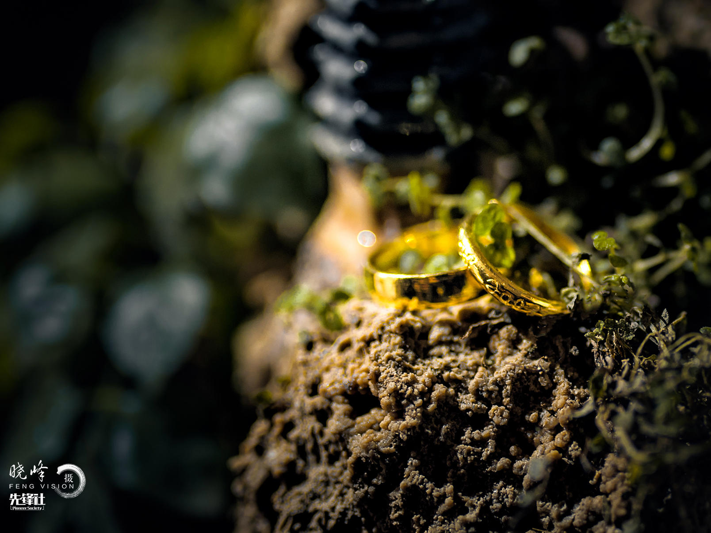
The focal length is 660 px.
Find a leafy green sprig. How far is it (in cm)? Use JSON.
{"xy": [319, 302], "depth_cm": 10.4}
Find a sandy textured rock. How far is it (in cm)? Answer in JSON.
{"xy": [431, 429], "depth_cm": 8.9}
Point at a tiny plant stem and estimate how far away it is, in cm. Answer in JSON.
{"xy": [656, 116], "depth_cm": 10.5}
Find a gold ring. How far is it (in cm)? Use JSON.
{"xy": [506, 284], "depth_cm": 8.9}
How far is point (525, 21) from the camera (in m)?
0.114
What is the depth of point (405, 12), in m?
0.110
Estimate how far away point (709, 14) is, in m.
0.107
